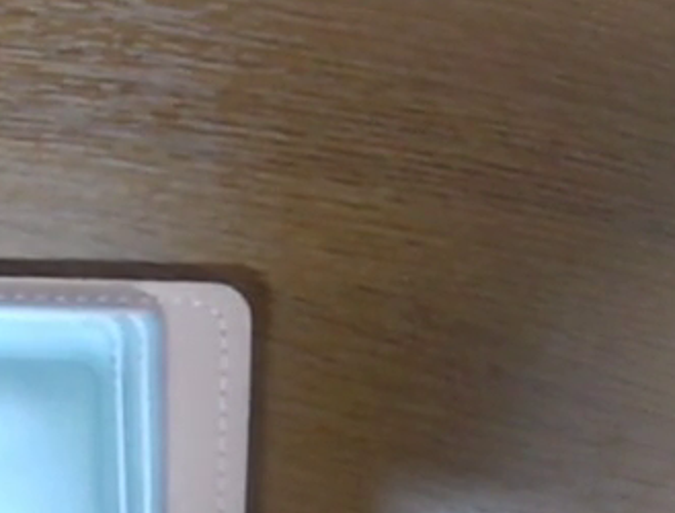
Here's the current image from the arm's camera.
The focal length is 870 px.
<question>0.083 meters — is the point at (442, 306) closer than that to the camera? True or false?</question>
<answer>False.</answer>
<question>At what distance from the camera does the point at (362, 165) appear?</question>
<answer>Around 120 millimeters.</answer>
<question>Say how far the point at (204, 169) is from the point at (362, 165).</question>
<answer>Around 22 millimeters.</answer>
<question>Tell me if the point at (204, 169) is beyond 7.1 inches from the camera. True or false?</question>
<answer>False.</answer>
